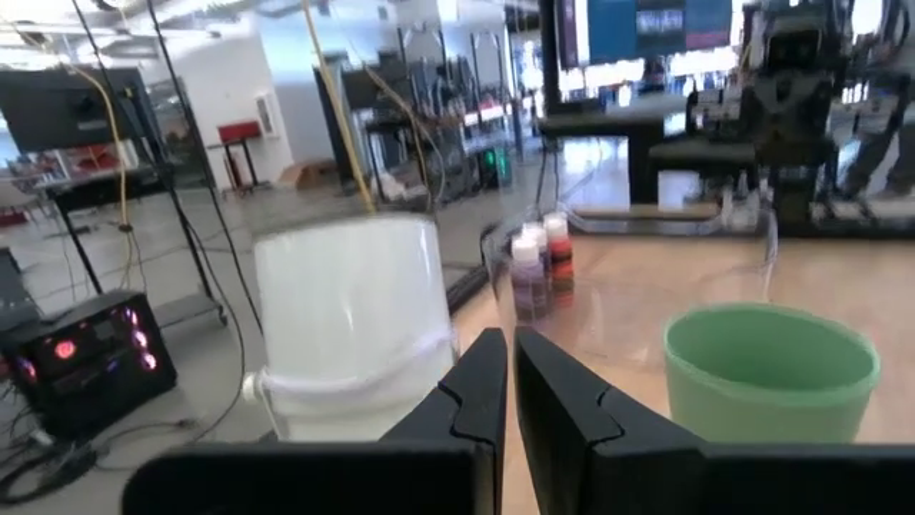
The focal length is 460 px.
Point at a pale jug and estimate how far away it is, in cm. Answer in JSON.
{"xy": [359, 336], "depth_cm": 22.4}
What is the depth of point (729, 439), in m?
0.201
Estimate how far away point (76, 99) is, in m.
2.059
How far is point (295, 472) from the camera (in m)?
0.036
